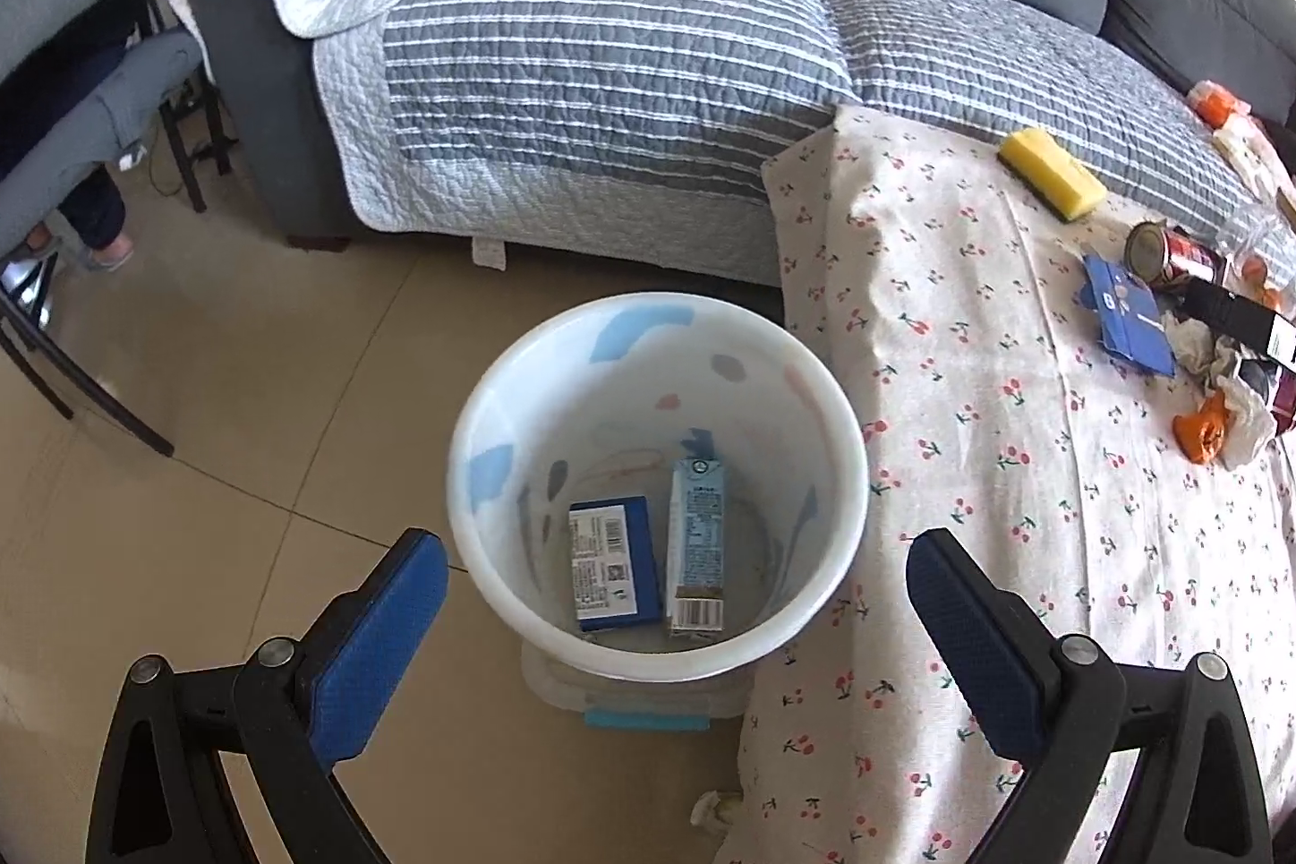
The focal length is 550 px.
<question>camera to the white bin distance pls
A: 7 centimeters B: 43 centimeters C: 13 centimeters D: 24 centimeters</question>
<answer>D: 24 centimeters</answer>
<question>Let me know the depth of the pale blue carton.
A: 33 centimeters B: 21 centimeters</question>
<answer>A: 33 centimeters</answer>
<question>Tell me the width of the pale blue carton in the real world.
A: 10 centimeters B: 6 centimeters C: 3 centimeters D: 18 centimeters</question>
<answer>C: 3 centimeters</answer>
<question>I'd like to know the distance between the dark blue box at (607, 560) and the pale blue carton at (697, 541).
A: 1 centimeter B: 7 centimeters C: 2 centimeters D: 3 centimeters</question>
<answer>B: 7 centimeters</answer>
